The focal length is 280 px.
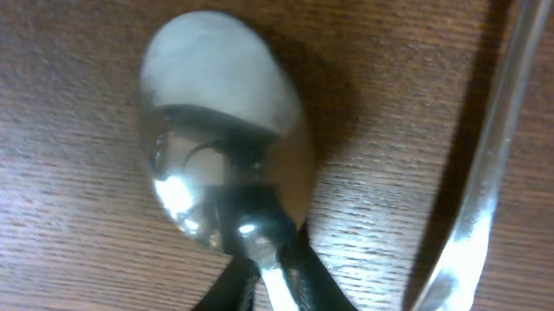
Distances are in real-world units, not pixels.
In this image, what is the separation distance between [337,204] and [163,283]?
0.07 meters

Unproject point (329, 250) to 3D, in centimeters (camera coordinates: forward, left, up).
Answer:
(9.9, -1.9, -3.4)

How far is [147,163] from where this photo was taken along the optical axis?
0.08m

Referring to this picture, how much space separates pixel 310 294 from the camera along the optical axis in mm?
63

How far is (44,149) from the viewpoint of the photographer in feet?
0.30

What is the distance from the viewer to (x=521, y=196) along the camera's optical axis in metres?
0.09

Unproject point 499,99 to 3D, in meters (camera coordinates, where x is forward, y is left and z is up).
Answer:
(0.080, -0.064, 0.016)

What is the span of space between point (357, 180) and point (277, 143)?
33 mm

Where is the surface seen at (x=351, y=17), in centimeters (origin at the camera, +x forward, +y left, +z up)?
(7.4, -2.1, 3.6)

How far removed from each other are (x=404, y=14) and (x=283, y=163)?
51 mm

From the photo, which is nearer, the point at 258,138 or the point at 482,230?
the point at 258,138

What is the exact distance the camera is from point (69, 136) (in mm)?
88

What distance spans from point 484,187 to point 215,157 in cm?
8.4

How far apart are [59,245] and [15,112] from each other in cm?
5.0

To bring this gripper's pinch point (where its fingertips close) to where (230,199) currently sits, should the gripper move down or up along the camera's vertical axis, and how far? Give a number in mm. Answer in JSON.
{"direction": "up", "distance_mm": 23}

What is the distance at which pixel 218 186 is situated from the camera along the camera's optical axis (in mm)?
72

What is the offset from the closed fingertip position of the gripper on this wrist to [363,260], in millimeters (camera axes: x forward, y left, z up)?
(5, -32, -3)

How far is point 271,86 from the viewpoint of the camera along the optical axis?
71mm

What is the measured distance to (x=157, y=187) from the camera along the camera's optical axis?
7.8 centimetres

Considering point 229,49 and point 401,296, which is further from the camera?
point 401,296

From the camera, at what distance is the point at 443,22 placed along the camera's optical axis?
0.243 feet

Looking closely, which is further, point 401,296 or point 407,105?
point 401,296

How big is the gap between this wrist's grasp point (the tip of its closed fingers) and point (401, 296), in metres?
0.05

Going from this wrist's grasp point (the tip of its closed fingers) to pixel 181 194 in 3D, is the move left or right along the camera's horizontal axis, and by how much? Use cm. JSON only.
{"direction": "left", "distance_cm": 2.4}

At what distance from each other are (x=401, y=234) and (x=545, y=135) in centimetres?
5.1
